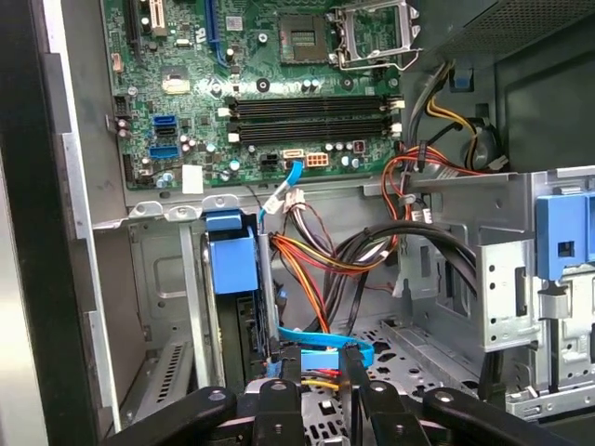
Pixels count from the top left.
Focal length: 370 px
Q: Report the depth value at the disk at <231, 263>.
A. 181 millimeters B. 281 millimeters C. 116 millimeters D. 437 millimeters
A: A. 181 millimeters
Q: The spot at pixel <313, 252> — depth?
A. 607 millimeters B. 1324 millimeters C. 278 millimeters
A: C. 278 millimeters
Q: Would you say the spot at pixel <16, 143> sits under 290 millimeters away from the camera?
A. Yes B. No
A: A. Yes
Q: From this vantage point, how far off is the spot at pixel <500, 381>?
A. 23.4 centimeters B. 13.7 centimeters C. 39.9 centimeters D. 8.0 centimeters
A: A. 23.4 centimeters
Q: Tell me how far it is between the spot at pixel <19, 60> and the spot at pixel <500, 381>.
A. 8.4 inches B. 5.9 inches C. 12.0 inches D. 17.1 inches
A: C. 12.0 inches
